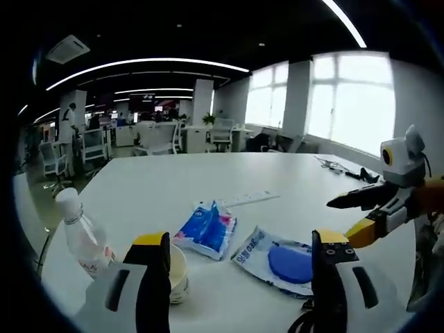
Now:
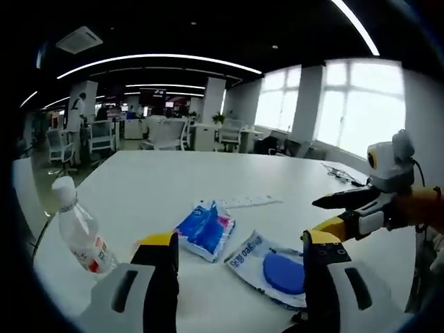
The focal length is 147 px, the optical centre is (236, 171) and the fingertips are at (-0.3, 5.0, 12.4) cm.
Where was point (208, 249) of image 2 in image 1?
[214, 248]
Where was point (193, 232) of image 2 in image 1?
[198, 233]
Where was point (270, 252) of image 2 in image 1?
[273, 246]
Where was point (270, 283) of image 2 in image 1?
[278, 275]
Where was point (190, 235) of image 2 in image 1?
[195, 236]
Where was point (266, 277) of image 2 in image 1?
[272, 270]
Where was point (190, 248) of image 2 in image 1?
[196, 249]
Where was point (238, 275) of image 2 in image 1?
[246, 269]
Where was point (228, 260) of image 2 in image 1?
[234, 257]
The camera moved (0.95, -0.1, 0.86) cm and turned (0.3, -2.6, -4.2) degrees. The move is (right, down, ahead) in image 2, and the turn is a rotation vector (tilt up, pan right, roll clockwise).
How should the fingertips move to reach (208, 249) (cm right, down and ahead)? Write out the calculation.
In image 1: (214, 248)
Lens distortion: too large to triangulate
Depth ≈ 23.7 cm
Right of the camera ≈ -5.0 cm
Down from the camera ≈ 14.2 cm
From the fingertips = (right, down, depth) - fingertips = (-5.0, 14.2, 23.7) - (-0.3, 5.0, 12.4) = (-4.7, 9.2, 11.3) cm
Is that point where the fingertips would close? no
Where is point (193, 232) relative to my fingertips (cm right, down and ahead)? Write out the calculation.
In image 1: (198, 233)
Lens distortion: small
Corrected for the turn = (198, 233) rotated by (-0.3, 2.6, 4.2) degrees = (201, 231)
Shift in x = 201 - 193 = 8 px, too small to triangulate
Depth ≈ 25.4 cm
Right of the camera ≈ -8.0 cm
Down from the camera ≈ 11.5 cm
From the fingertips = (right, down, depth) - fingertips = (-8.0, 11.5, 25.4) - (-0.3, 5.0, 12.4) = (-7.7, 6.5, 13.0) cm
Is that point where the fingertips would close? no
